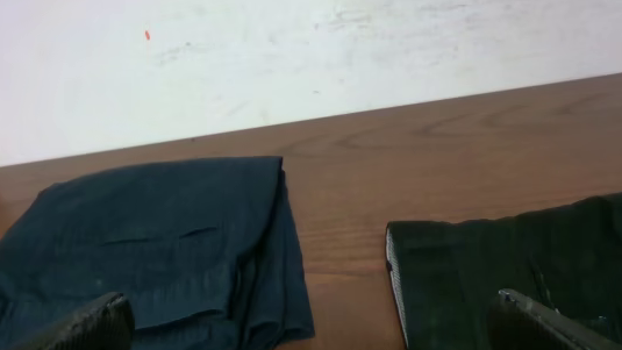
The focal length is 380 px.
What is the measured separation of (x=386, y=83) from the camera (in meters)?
0.582

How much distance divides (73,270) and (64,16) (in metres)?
0.390

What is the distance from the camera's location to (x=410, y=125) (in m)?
0.542

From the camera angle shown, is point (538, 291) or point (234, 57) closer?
point (538, 291)

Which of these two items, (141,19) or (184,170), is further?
(141,19)

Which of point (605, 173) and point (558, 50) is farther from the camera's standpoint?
point (558, 50)

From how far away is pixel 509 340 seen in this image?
0.283 feet

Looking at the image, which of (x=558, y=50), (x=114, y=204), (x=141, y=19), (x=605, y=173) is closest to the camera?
(x=114, y=204)

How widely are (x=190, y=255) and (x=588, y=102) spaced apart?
1.843 ft

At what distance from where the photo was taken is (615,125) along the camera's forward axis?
1.529ft

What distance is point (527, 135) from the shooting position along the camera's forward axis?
0.474 m

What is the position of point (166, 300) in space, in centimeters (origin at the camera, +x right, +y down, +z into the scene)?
(-10.0, 8.7, 26.0)

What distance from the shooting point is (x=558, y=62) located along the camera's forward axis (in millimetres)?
578

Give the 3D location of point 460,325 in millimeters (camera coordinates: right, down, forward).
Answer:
(98, 99, 246)

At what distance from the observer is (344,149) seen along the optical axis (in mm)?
508

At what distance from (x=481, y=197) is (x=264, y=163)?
0.228 meters

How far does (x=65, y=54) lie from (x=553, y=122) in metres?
0.676

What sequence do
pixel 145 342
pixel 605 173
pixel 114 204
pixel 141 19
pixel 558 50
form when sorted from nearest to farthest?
pixel 145 342 < pixel 114 204 < pixel 605 173 < pixel 141 19 < pixel 558 50

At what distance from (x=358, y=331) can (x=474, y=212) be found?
173 mm

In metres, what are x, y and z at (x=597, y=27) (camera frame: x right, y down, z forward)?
(0.424, -0.219, 0.554)

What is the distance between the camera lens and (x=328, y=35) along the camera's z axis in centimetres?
54.1

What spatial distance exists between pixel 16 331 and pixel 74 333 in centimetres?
24.9

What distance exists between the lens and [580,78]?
59.6 centimetres
